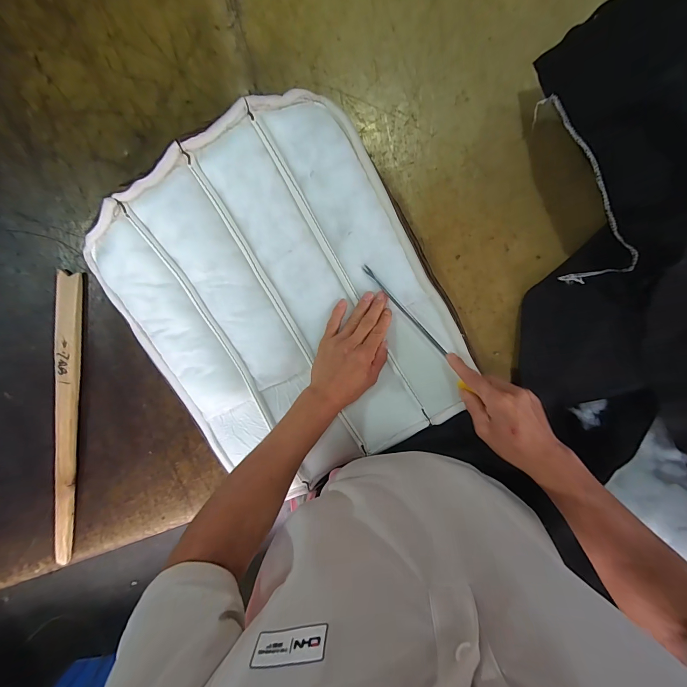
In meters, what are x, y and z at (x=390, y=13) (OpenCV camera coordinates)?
(0.060, -0.424, 0.415)

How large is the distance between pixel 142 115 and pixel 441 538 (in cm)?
61.1

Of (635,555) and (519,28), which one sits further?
(519,28)

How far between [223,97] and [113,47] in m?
0.158

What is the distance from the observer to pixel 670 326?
43.4 cm

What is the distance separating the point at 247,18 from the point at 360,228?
31.0 cm

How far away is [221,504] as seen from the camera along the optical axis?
33.4 cm

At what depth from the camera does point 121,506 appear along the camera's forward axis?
1.801ft

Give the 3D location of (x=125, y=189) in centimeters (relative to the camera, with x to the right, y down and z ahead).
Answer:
(-26.3, -18.6, 39.0)

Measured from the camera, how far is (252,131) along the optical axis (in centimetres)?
38.4

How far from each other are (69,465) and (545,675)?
0.665m

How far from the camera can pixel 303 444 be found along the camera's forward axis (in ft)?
1.310

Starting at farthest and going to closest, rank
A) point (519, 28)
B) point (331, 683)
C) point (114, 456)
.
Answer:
point (114, 456) → point (519, 28) → point (331, 683)

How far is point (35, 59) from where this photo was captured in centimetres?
43.7

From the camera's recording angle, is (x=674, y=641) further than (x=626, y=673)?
Yes

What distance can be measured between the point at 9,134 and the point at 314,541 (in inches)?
26.29

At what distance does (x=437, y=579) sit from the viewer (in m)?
0.214

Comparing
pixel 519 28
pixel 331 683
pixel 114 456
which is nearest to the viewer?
pixel 331 683

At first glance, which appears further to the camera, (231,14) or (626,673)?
(231,14)

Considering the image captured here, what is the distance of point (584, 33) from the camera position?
345mm

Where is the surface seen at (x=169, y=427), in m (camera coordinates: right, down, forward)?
(-0.281, 0.135, 0.520)

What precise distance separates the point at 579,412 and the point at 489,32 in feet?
1.784

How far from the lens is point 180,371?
0.461 metres
